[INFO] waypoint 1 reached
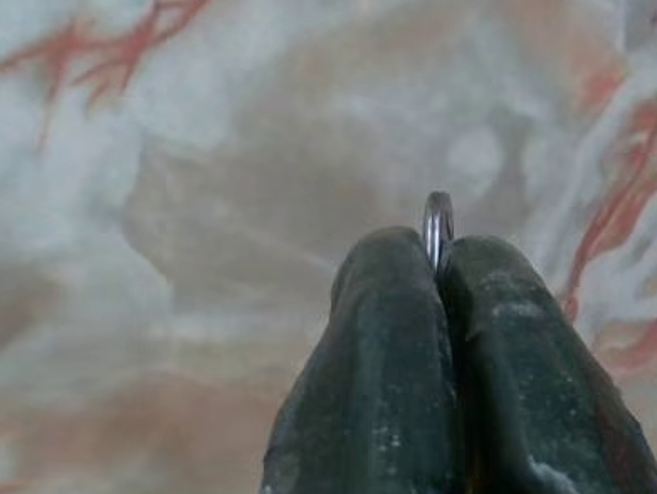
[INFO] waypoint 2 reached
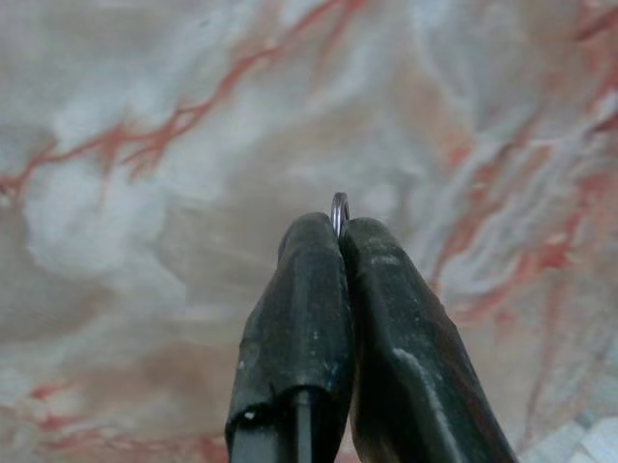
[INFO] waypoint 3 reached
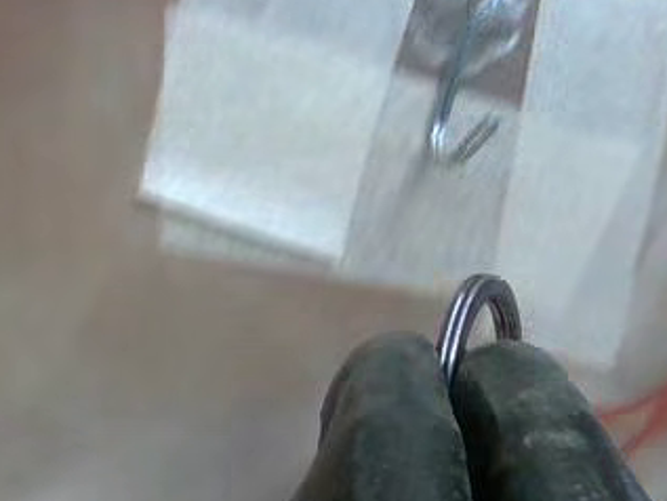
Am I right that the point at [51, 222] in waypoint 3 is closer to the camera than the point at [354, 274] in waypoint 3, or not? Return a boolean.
True
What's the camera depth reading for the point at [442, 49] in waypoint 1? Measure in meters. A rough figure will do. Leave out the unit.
0.24
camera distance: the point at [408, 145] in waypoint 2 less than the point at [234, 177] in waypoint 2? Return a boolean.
False
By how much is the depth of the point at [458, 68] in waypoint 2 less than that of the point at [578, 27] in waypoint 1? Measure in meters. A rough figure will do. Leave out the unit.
0.04
